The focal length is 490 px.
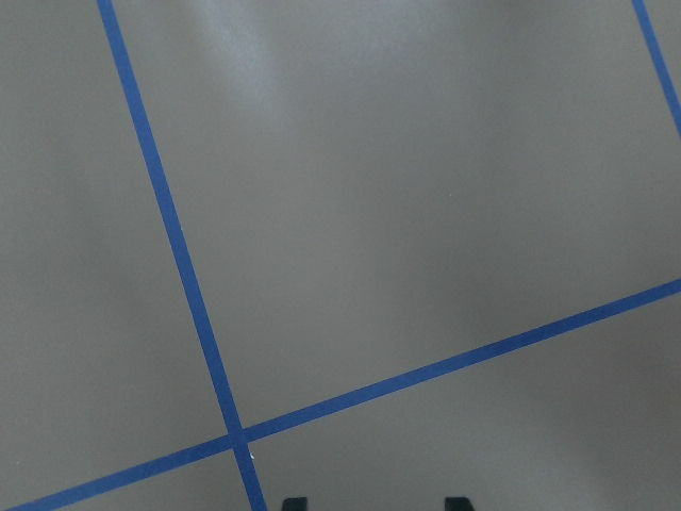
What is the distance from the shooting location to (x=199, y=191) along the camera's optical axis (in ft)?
1.14

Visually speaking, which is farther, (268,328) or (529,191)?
(529,191)

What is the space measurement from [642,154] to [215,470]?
1.299ft

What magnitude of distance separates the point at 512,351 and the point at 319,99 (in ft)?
0.77

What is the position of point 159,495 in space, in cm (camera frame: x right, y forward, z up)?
(-12.3, 33.3, -16.1)

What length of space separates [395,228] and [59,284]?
236mm

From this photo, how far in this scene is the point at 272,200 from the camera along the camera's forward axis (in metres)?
0.35

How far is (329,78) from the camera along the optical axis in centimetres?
36.3

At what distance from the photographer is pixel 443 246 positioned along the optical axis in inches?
14.36

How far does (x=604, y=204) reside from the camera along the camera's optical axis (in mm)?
380

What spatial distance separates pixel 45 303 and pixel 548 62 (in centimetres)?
40.7

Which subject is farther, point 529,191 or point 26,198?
point 529,191

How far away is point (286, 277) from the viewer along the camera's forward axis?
1.151ft

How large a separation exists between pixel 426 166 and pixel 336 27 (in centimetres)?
12.3

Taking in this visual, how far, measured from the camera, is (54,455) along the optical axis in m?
0.33

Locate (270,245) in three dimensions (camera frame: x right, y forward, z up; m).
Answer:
(-0.050, 0.351, 0.009)

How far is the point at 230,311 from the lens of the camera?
34.5 cm

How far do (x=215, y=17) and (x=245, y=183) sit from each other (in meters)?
0.12

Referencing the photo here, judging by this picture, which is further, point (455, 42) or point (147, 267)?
point (455, 42)

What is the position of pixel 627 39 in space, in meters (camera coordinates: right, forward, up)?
(0.228, 0.390, 0.173)

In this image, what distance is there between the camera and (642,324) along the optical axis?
0.38m
